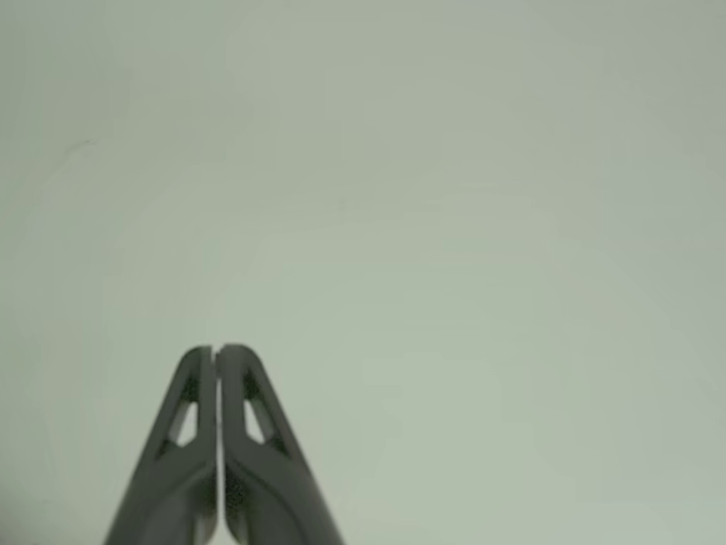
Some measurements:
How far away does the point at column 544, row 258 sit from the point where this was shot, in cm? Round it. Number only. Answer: 66
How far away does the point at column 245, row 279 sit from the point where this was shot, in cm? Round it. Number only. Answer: 61
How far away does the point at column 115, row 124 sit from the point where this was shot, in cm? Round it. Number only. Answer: 51
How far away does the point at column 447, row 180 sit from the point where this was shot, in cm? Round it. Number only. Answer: 60
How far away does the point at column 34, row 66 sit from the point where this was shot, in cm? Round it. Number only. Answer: 47
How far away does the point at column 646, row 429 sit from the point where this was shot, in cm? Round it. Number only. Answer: 79
